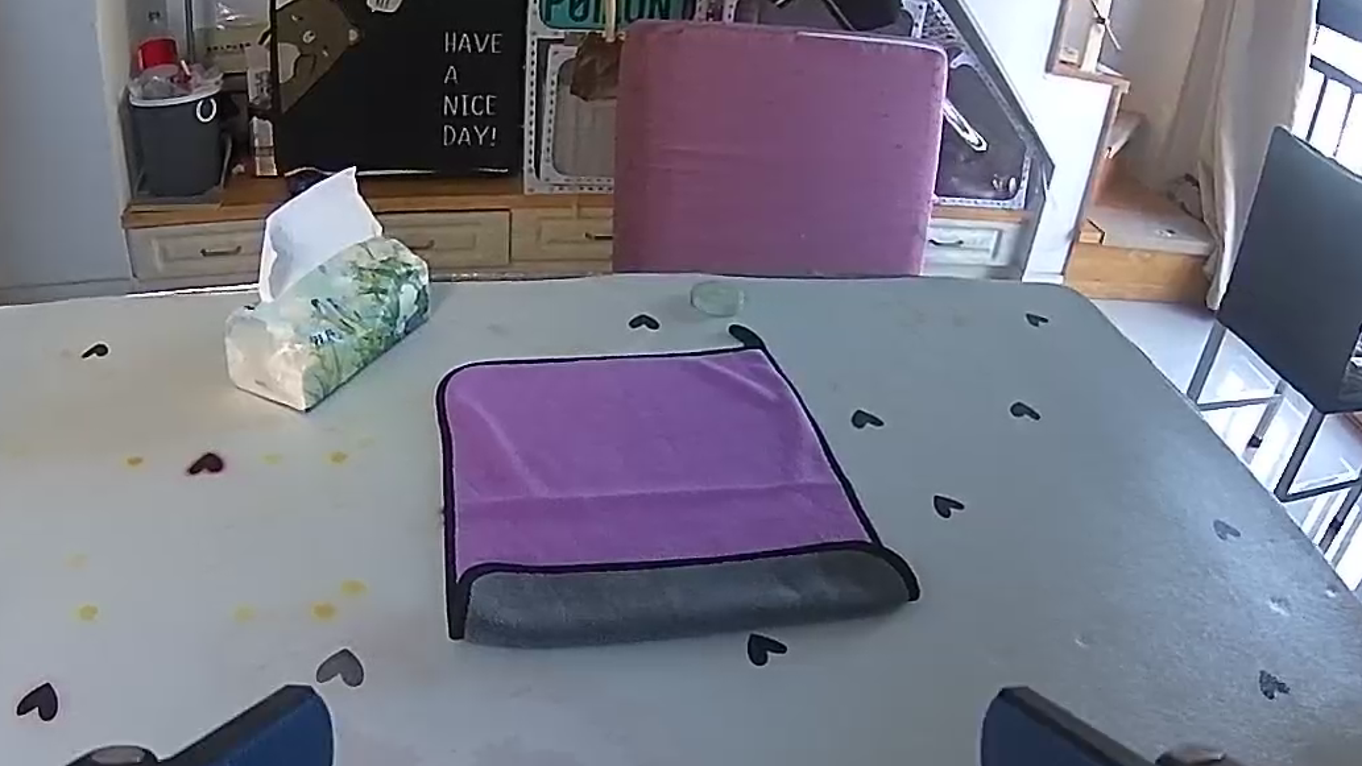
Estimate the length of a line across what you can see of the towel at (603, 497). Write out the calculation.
Real size ≈ 29.0 cm
Edge pixels: (441, 513), (843, 475)
Size in the image = √((843 − 441)² + (513 − 475)²) = 404 px
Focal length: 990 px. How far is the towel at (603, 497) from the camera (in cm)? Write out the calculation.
Depth = focal length × real size ÷ size in the image = 990 × 29.0 ÷ 404 = 71.1 cm
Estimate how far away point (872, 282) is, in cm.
99.1
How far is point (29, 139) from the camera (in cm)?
191.7
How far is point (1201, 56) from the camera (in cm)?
268.5
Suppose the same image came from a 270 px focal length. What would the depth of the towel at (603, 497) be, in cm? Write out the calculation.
Depth = focal length × real size ÷ size in the image = 270 × 29.0 ÷ 404 = 19.4 cm
